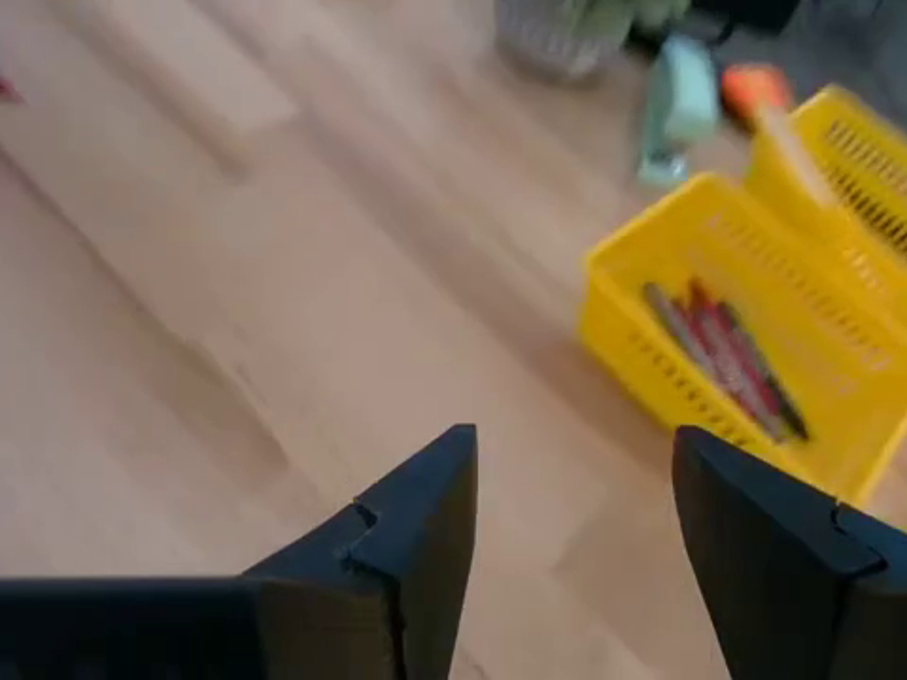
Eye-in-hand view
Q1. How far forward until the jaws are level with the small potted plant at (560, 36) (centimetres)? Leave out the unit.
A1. 33.3

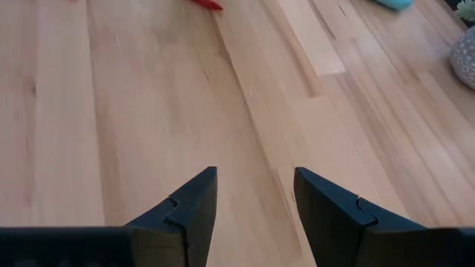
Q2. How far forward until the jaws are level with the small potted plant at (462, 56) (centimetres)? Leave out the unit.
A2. 21.2

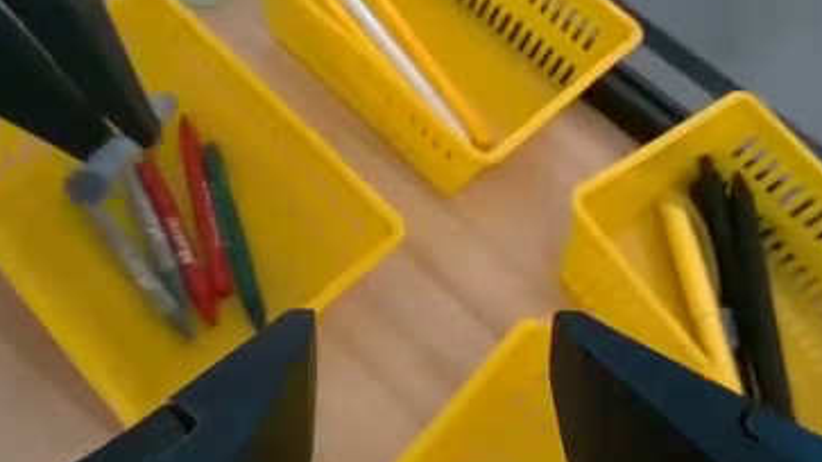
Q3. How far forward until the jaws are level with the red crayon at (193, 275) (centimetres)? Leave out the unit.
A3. 17.0

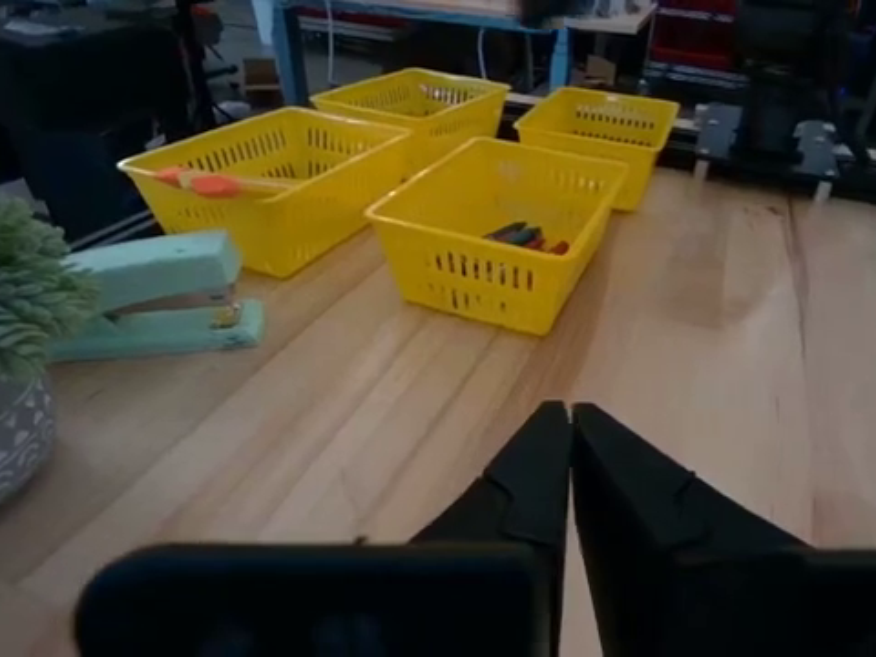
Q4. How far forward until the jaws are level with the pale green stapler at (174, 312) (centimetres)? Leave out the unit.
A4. 17.3

